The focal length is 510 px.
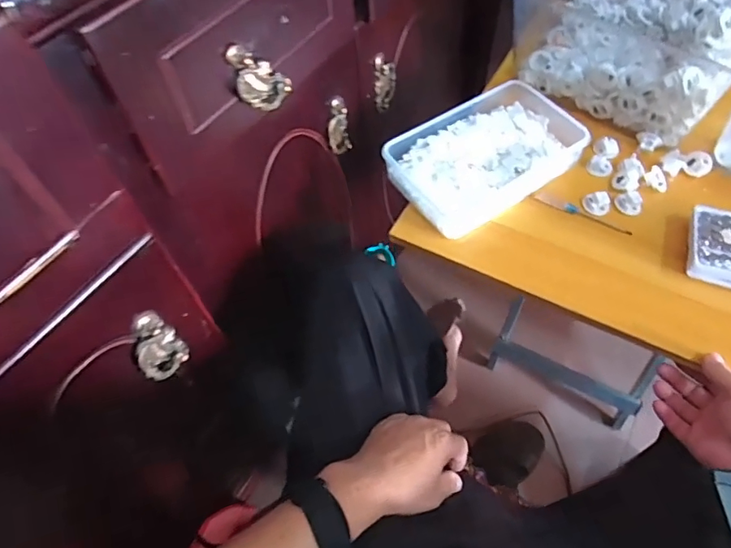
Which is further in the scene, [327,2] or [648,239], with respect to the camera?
[648,239]

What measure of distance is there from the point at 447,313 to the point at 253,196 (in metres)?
0.54

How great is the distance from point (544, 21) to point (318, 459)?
2.315ft

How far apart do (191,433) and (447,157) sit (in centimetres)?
49.7

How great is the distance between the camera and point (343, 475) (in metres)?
0.42

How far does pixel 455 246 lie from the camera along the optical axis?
1.950 ft

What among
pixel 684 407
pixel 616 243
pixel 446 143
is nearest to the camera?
pixel 684 407

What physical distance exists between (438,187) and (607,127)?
265mm

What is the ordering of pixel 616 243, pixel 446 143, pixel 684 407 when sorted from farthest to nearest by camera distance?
pixel 446 143 > pixel 616 243 > pixel 684 407

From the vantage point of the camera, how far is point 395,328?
0.56 meters

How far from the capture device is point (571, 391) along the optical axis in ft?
3.12

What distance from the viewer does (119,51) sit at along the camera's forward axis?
0.35 m

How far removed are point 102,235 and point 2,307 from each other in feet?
0.23

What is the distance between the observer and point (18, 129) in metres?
0.32

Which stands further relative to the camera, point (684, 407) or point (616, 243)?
point (616, 243)

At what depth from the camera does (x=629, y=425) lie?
89.2 cm

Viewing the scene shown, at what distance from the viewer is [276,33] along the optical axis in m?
0.47

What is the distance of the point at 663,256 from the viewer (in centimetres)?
55.6

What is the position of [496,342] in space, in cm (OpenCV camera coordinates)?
(26.1, 13.4, 97.2)

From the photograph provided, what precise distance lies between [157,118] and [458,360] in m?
0.73

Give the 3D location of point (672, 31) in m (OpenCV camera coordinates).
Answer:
(0.421, -0.331, 0.651)

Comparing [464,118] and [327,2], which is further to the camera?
[464,118]

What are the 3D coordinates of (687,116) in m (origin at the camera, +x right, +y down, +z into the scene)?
(0.397, -0.193, 0.585)
